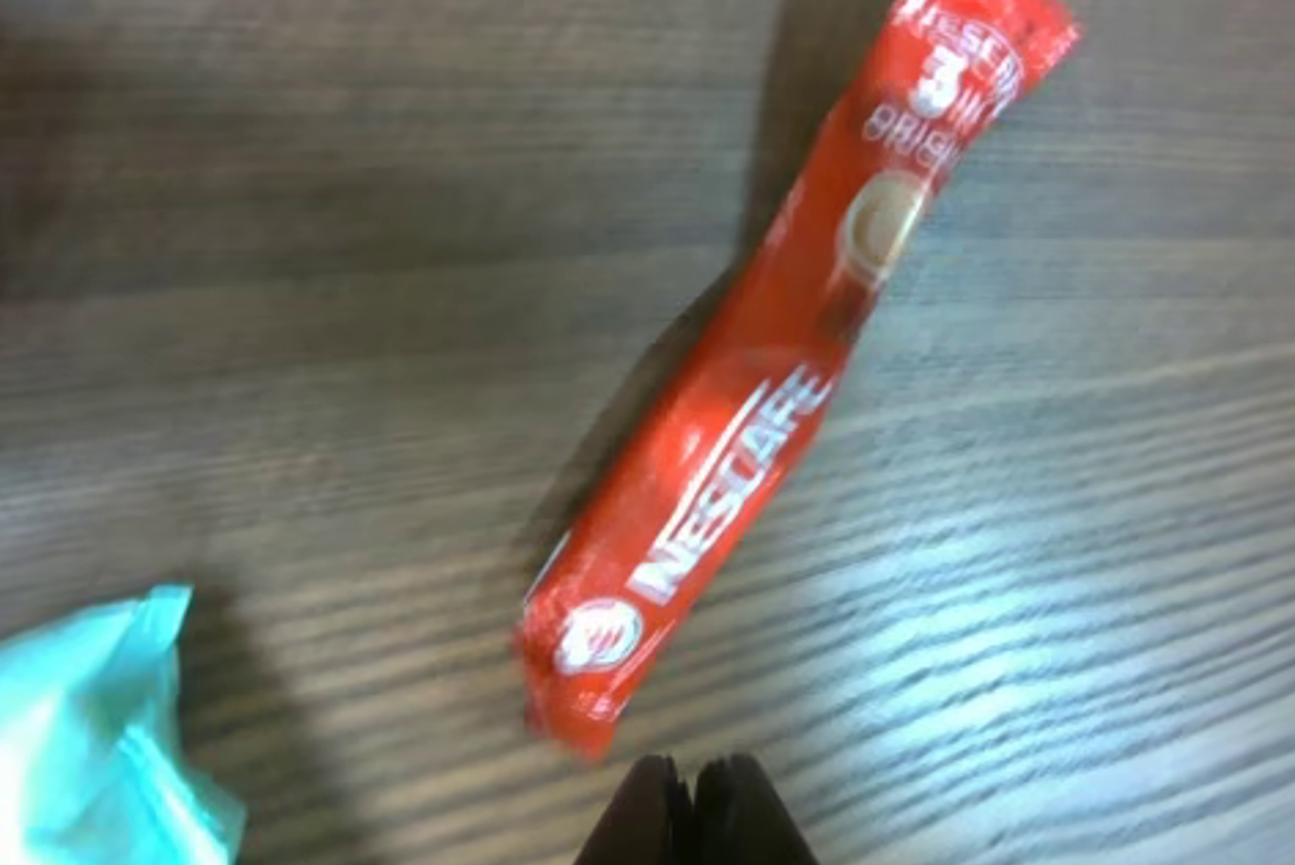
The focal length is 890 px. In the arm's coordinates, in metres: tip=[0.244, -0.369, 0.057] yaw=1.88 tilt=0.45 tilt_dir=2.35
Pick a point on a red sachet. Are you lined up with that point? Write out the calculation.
Red sachet: at (969, 45)
Where the gripper would land: (566, 623)
Gap right in the picture ≈ 0.064 m
Gap up in the picture ≈ 0.089 m
Picture right, in the arm's axes = (cos(yaw), sin(yaw)) = (cos(1.88), sin(1.88)) = (-0.304, 0.953)
Picture up, in the arm's axes = (-sin(yaw), cos(yaw)) = (-0.953, -0.304)
Move = gap right × picture right + gap up × picture up = 0.064 × (-0.304, 0.953) + 0.089 × (-0.953, -0.304) = (-0.104, 0.034) m
Target = tip + move = (0.244, -0.369) + (-0.104, 0.034) = (0.140, -0.335) m
Length of the move = √((-0.104)² + 0.034²) = 0.109 m
Lined up (within 0.02 m)? 0.109 ≥ 0.02, so no
